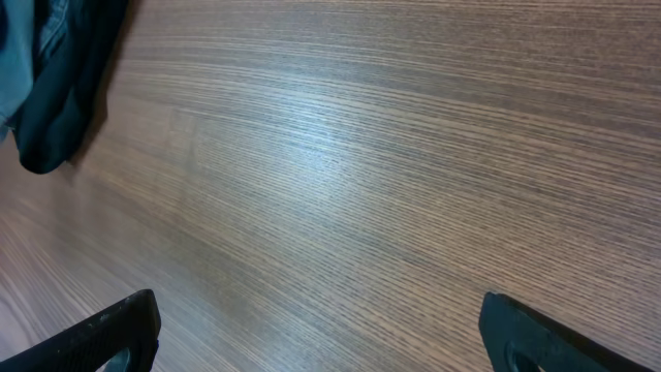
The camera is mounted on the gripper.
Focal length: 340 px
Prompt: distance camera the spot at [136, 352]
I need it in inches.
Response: It's roughly 3.3in from the lens.

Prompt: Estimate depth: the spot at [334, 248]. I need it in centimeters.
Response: 22.6cm from the camera.

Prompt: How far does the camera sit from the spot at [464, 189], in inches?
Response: Somewhere near 7.5in.

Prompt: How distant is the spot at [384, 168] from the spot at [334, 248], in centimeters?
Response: Somewhere around 6.3cm.

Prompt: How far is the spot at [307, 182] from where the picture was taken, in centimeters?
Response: Depth: 24.0cm.

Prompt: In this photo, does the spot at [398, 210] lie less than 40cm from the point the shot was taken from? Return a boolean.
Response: true

